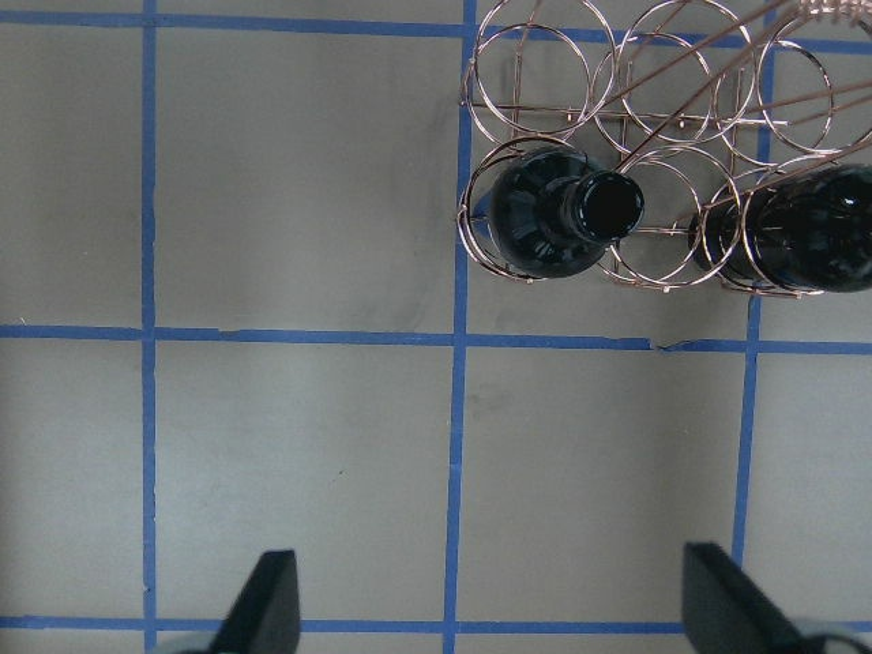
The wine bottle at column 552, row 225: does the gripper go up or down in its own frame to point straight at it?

up

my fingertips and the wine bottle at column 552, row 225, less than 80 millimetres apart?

no

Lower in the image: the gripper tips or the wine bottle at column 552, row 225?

the gripper tips

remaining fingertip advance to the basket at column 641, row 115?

0.351 metres

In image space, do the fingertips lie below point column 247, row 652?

no

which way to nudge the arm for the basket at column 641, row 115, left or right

right

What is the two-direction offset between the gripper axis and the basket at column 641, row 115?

right by 0.145 metres; up by 0.193 metres

